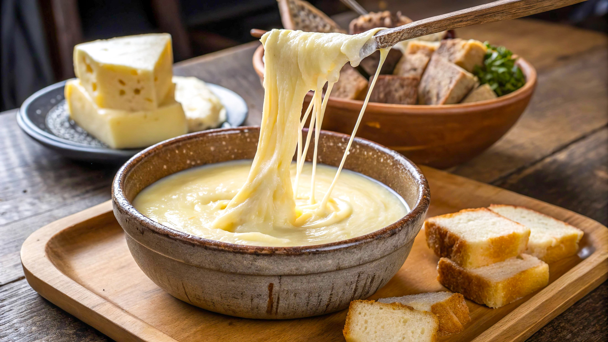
Edge to edge, how wide is the parsley garnish near [500, 70], in centimeters?
About 4.4 cm
Tell me how far into the scene the cheese block near [124, 121] sits, measured from the camera. (Unit: centimeters)
About 65.2 cm
Of the dark speckled plate near [77, 139] and the ceramic bowl near [267, 266], which one is farther from the camera?
The dark speckled plate
From end to end, how long is the dark speckled plate near [77, 139], in centimeters?
About 17.8 cm
How much is the distance from the parsley garnish near [500, 70] to the cheese block near [124, 121], in centimeters?
About 29.6 cm
What depth does the camera see the bread slice near [495, 280] at, in centimeters?
About 49.1 cm
